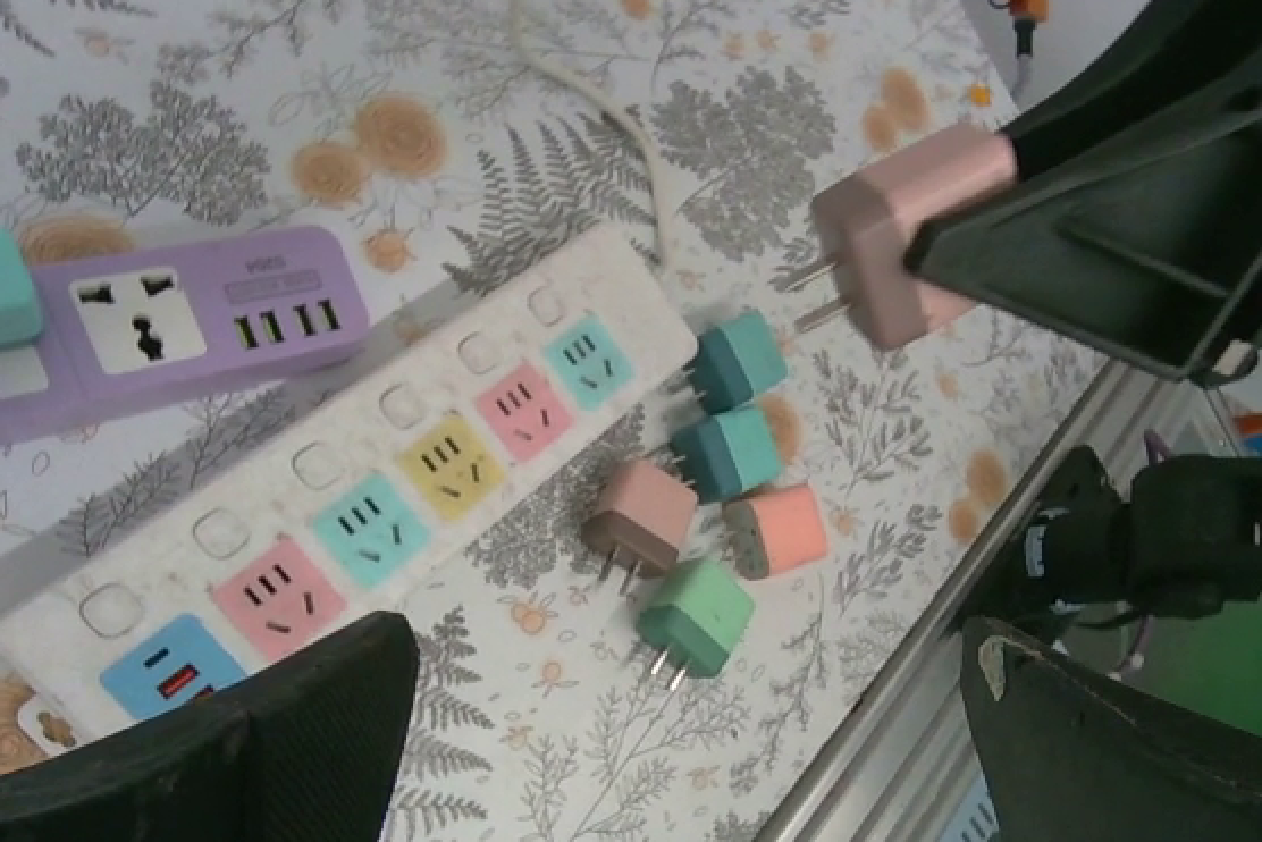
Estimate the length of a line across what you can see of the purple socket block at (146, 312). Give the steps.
Real size ≈ 5.2 cm
Endpoints: (132, 255), (168, 403)
Apparent size = √((168 - 132)² + (403 - 255)²) = 152 px
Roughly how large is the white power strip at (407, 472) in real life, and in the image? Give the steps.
Real size ≈ 29.5 cm
Endpoints: (59, 705), (667, 299)
Apparent size = √((667 - 59)² + (705 - 299)²) = 731 px
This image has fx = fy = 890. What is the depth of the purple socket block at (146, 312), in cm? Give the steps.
Distance from the camera = focal length · real size / apparent size = 890 · 5.2 / 152 = 30.4 cm
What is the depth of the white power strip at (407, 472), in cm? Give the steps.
Distance from the camera = focal length · real size / apparent size = 890 · 29.5 / 731 = 35.9 cm
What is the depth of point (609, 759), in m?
0.415
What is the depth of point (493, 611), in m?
0.395
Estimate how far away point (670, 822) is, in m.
0.427
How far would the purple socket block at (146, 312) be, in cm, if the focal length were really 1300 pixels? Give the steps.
Distance from the camera = focal length · real size / apparent size = 1300 · 5.2 / 152 = 44.5 cm
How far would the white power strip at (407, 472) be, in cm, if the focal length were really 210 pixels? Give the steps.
Distance from the camera = focal length · real size / apparent size = 210 · 29.5 / 731 = 8.5 cm
